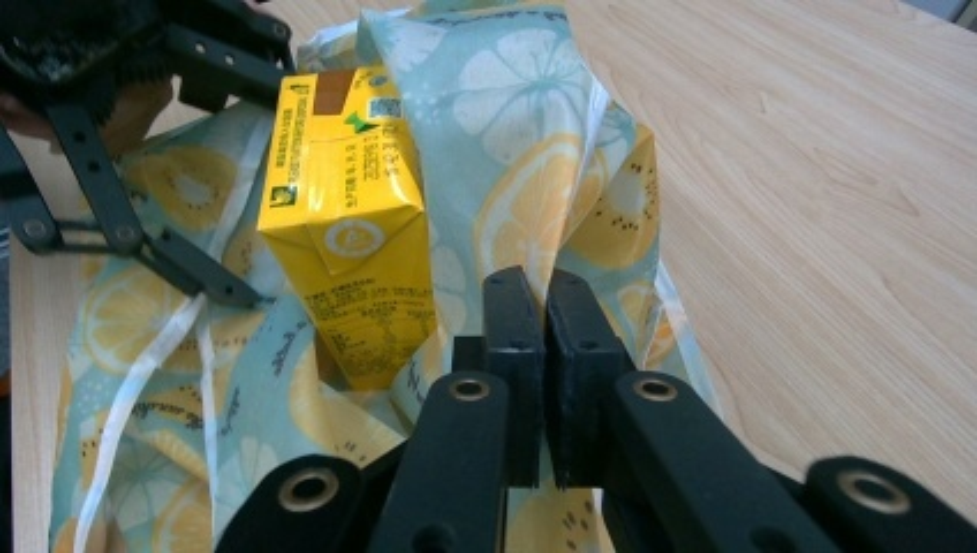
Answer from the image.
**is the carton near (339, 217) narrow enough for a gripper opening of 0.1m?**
yes

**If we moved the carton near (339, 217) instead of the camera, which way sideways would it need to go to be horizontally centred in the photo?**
right

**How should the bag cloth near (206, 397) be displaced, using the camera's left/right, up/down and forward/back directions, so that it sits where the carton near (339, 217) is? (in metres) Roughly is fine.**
right by 0.07, then up by 0.06, then back by 0.07

